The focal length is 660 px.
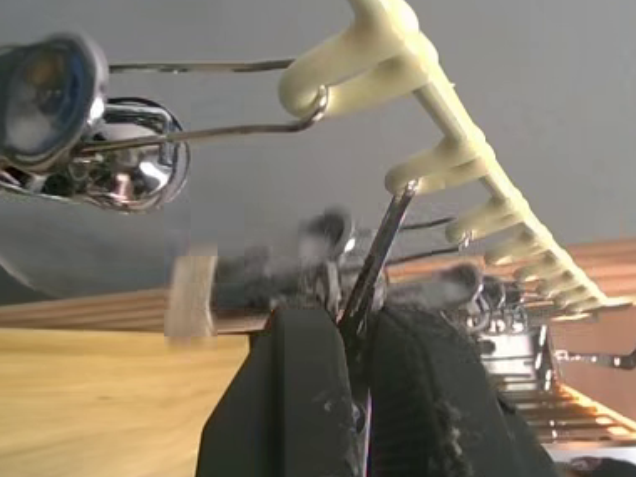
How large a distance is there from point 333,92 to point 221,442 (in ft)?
0.235

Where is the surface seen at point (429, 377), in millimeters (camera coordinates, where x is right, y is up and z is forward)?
(12, -15, 72)

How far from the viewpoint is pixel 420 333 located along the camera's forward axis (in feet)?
0.266

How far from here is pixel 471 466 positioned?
62 millimetres

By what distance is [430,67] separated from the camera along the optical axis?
0.116m

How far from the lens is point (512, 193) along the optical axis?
0.589 feet

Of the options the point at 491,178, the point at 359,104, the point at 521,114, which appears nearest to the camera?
the point at 359,104

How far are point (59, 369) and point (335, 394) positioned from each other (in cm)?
34.2

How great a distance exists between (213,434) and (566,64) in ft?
2.064

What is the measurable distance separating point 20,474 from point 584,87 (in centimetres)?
55.1

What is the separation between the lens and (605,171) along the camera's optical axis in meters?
0.603

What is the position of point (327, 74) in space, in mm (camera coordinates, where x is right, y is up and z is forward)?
(1, 28, 115)

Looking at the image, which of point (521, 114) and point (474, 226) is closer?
point (474, 226)

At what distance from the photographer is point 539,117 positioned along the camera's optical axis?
0.619 meters

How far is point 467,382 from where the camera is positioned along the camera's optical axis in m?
0.072

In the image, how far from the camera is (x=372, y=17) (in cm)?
10.8

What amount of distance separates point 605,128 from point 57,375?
1.648 feet

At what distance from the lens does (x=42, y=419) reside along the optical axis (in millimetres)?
351

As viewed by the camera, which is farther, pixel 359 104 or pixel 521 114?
pixel 521 114

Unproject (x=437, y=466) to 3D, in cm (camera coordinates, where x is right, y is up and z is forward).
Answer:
(1.2, -2.2, 6.3)

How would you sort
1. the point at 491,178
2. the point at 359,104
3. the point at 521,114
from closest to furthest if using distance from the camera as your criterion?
the point at 359,104, the point at 491,178, the point at 521,114
